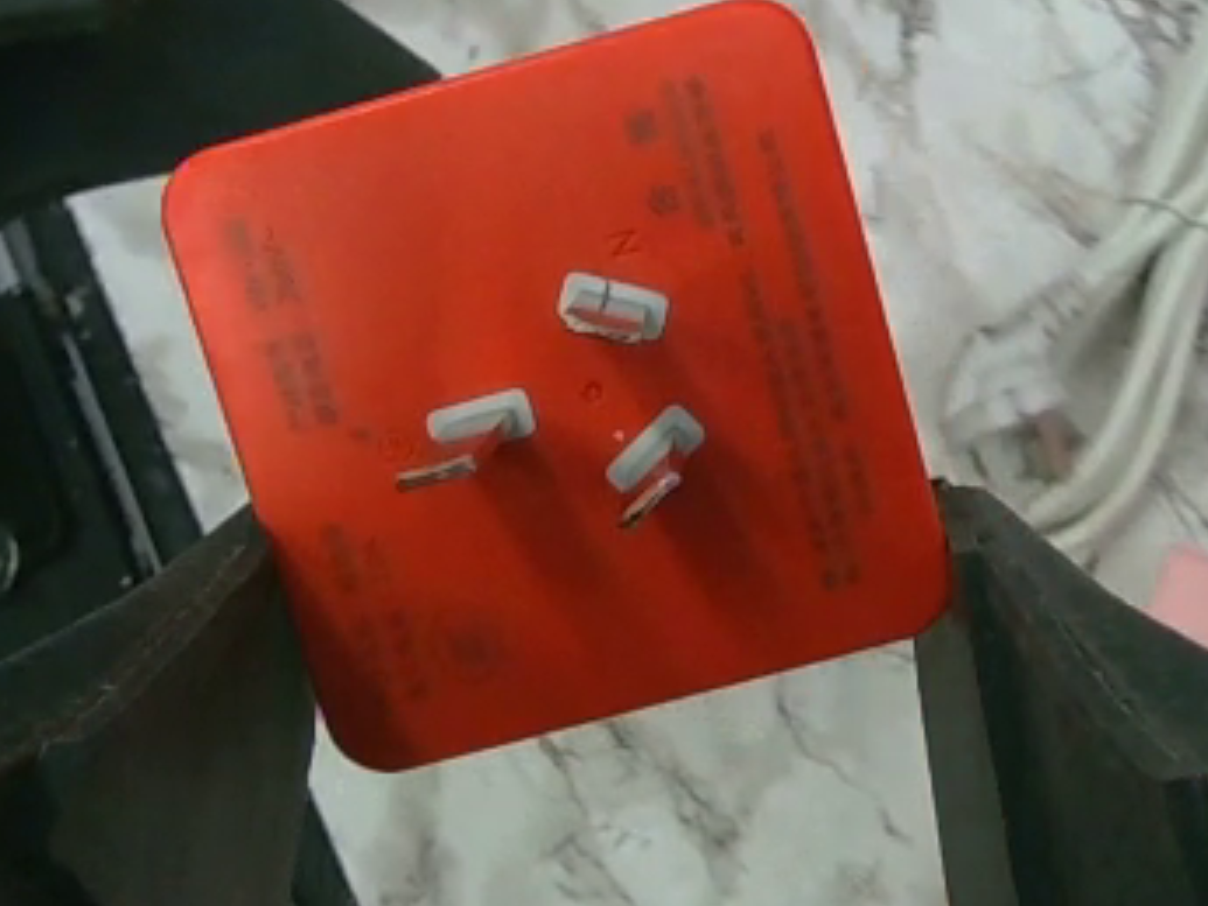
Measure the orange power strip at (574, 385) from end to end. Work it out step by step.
Real span ~ 5.9 cm
Endpoints: (246, 477), (880, 301)
Span in pixels = sqrt((880 - 246)**2 + (477 - 301)**2) = 658 px
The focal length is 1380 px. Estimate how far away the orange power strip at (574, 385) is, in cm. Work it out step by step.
Depth = focal length * real span / span in pixels = 1380 * 5.9 / 658 = 12.4 cm
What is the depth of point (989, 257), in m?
0.409
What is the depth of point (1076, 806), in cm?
8.9
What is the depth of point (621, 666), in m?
0.125
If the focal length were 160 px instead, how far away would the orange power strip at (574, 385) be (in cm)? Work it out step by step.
Depth = focal length * real span / span in pixels = 160 * 5.9 / 658 = 1.4 cm
